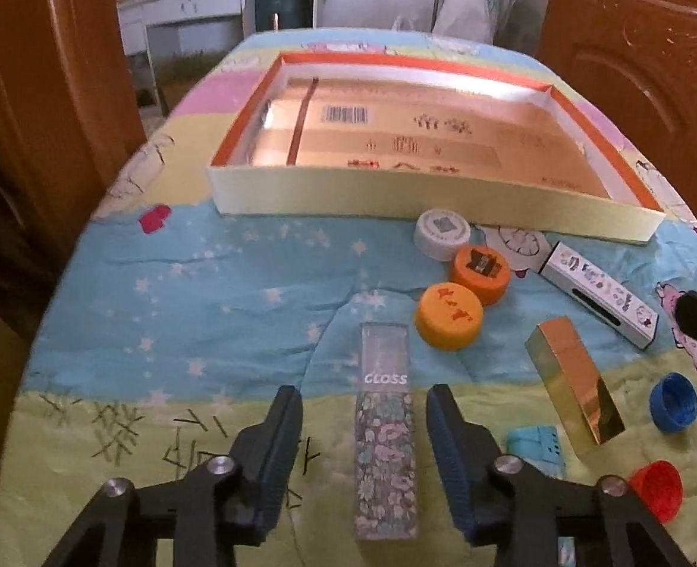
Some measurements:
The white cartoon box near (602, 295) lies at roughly 0.162 m from the camera.
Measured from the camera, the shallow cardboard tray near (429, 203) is 0.195 m away.
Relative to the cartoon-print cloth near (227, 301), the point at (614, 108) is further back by 0.438 m.
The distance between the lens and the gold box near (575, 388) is 0.123 m.
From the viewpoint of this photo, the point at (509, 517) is 0.058 m away.
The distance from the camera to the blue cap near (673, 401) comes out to 0.128 m.
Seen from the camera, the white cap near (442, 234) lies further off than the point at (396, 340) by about 0.046 m.
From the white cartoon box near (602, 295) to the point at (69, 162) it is 0.336 m.
